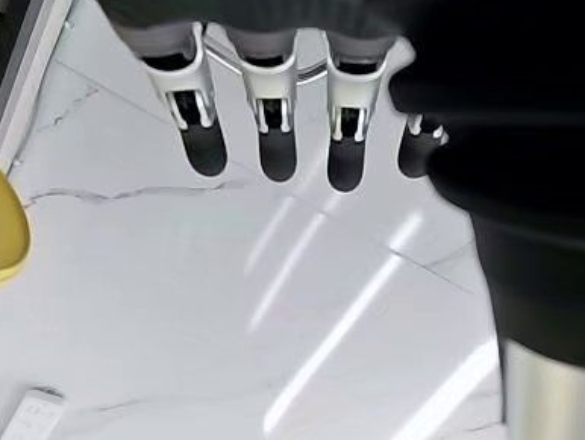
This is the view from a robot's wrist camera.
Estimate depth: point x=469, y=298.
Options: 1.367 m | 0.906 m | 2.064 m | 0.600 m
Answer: 0.906 m
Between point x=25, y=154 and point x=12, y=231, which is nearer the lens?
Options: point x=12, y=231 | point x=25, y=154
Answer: point x=12, y=231
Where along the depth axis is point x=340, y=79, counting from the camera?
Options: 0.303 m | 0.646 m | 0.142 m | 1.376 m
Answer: 0.142 m
